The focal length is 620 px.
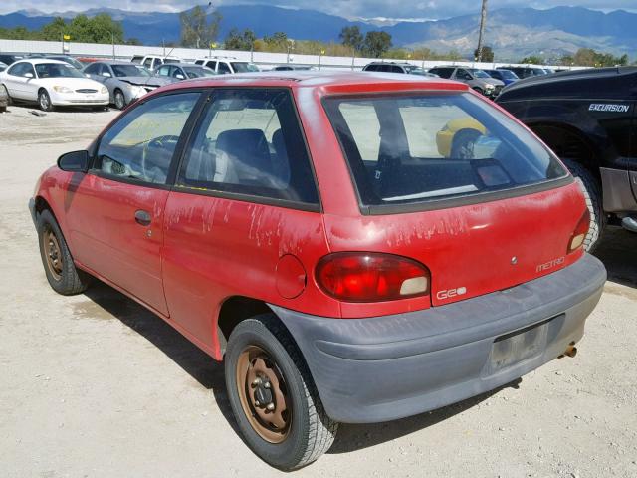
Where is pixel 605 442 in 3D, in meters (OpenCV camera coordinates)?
(1.39, 0.99, 3.02)

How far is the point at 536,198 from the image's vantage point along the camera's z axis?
290 centimetres

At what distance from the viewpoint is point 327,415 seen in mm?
2547

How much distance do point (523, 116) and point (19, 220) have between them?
5491 mm

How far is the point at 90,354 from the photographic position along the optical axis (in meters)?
3.91

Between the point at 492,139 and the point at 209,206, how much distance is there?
1528 millimetres

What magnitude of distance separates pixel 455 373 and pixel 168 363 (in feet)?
6.52

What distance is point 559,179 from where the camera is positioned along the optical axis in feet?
10.4

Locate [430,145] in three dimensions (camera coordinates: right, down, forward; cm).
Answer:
(69, -57, 384)

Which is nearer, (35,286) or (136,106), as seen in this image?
(136,106)

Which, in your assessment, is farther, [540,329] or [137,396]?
[137,396]

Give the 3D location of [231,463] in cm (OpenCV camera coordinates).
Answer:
(-40, 103, 287)

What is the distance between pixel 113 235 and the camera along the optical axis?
12.3 feet

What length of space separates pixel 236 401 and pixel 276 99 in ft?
4.77

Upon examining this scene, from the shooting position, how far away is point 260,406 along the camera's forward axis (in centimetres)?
288

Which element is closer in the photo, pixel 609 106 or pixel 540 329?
pixel 540 329

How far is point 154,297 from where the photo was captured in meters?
3.51

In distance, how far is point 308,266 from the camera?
2439 millimetres

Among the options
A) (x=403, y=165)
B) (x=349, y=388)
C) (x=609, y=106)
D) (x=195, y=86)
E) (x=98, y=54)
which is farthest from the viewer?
(x=98, y=54)

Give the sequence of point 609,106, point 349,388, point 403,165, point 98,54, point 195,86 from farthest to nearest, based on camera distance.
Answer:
point 98,54 > point 609,106 > point 195,86 > point 403,165 > point 349,388

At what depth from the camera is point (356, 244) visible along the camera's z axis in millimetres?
2375

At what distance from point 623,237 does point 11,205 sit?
7.12 meters

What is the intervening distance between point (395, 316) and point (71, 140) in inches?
522
